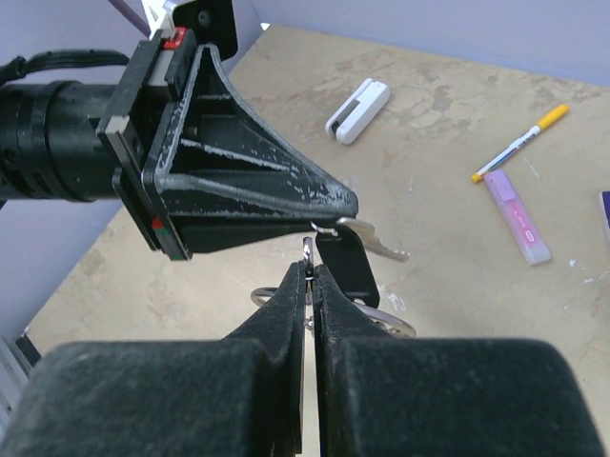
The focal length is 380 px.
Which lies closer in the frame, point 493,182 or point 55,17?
point 493,182

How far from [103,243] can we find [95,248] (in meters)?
0.02

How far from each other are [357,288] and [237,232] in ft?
0.19

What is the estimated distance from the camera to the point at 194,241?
174 mm

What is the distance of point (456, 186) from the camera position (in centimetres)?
45.7

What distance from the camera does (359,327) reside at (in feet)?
0.28

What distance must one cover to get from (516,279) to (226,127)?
34.6 cm

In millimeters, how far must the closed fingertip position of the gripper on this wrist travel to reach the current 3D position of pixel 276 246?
359

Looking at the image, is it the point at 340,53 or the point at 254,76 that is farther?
the point at 254,76

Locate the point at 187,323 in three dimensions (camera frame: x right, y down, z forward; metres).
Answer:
(-0.167, 0.121, 0.502)

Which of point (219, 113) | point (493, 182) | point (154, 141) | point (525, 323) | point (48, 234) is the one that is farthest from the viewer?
point (48, 234)

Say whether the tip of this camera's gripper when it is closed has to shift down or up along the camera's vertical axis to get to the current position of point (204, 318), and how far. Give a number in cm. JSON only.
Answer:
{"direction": "down", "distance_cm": 9.7}

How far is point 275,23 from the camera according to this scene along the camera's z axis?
728 mm

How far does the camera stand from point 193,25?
21.6 centimetres

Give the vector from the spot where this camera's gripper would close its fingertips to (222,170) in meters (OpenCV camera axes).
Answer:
(-0.038, -0.043, 0.015)

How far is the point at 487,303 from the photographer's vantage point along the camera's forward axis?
390 millimetres

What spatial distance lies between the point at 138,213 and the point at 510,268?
375 mm

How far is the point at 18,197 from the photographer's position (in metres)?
0.18

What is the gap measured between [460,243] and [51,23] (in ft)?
1.97

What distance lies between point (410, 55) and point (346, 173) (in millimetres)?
224

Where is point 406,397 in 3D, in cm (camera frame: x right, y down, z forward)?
(0.8, 1.4, 3.1)

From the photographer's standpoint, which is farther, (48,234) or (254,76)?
(254,76)

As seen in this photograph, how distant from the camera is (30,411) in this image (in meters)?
0.03

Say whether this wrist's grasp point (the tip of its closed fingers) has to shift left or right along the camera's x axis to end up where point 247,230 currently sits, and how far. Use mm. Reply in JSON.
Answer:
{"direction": "left", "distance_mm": 27}

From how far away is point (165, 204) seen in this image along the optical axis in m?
0.15

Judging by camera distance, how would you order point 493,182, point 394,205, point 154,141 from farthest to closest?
point 394,205 → point 493,182 → point 154,141

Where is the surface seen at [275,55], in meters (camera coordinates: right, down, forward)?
(-0.065, -0.326, 0.682)
